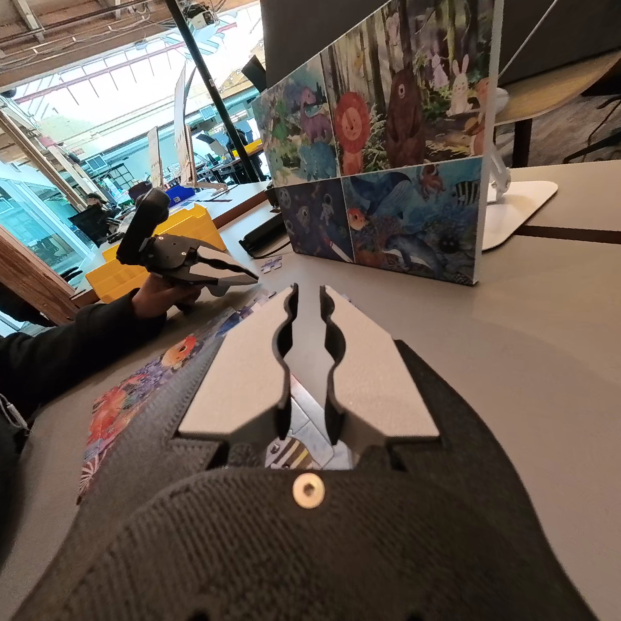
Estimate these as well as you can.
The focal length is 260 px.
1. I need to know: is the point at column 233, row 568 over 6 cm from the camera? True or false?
False.
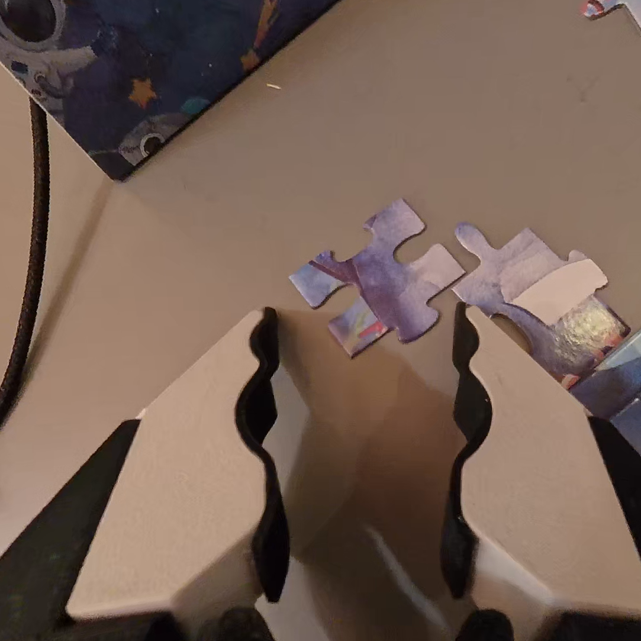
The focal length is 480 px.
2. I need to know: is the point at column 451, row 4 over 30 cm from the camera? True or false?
False.
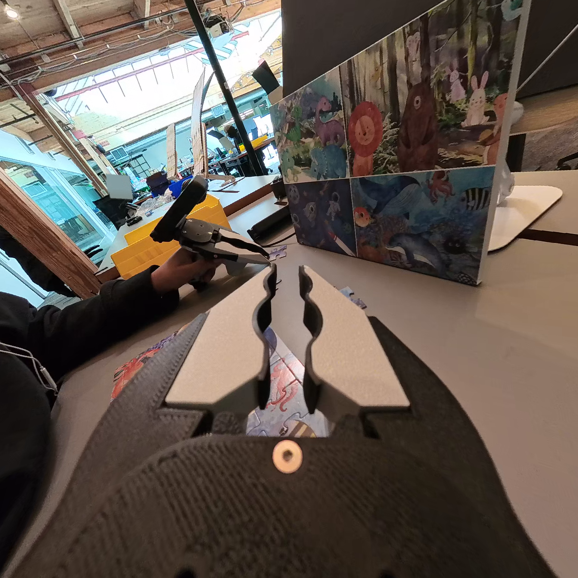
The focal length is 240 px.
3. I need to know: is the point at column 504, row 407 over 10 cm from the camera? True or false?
True.
